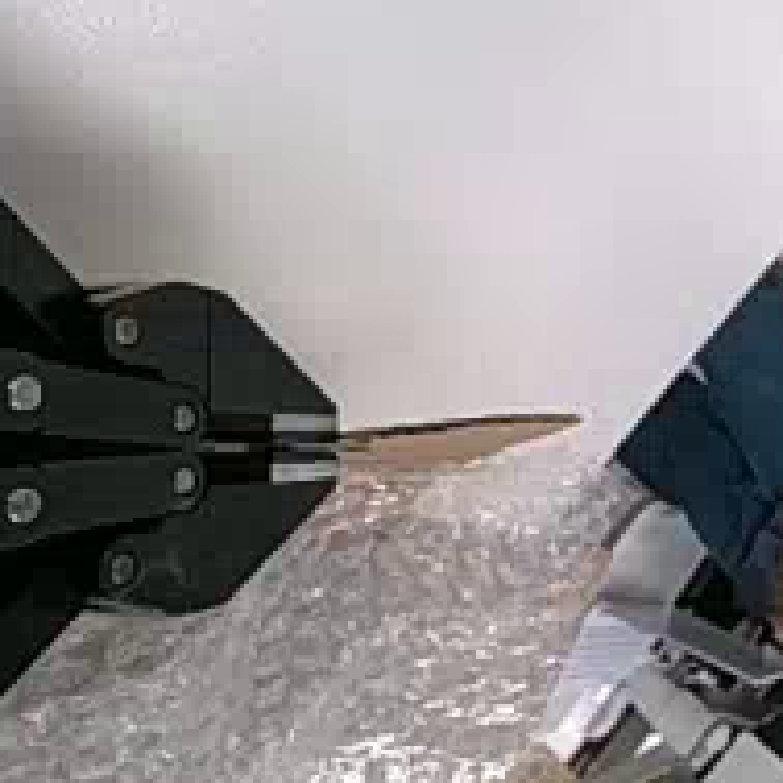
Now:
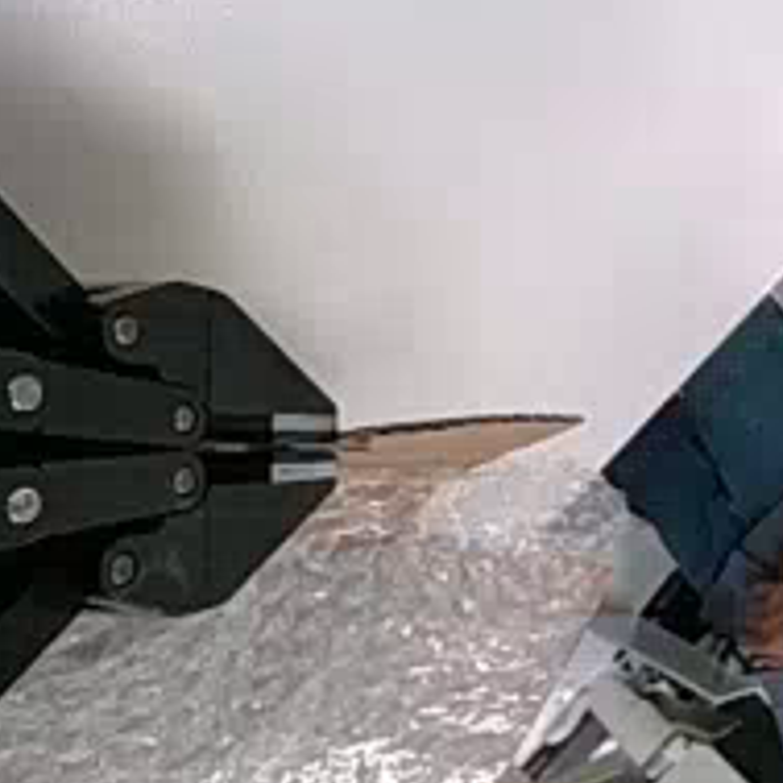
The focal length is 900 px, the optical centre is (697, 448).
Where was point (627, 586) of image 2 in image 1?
[658, 576]
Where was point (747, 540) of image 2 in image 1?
[774, 517]
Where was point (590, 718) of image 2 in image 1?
[631, 713]
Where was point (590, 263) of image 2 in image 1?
[584, 228]
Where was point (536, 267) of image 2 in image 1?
[528, 234]
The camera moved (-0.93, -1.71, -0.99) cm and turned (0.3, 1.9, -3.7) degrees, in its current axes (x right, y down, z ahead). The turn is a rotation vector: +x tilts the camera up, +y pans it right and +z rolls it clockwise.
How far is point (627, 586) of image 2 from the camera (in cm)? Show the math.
In image 1: (658, 576)
Lens distortion: small
Without the rotation = (658, 576) rotated by (-0.3, -1.9, 3.7) degrees = (620, 577)
Shift in y = 577 - 586 = -9 px, too small to triangulate
Estimated depth: about 130.0 cm
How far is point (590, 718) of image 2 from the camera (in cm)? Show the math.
In image 1: (631, 713)
Lens distortion: small
Without the rotation = (631, 713) rotated by (-0.3, -1.9, 3.7) degrees = (584, 713)
Shift in x = 584 - 590 = -6 px, too small to triangulate
Estimated depth: about 163.9 cm
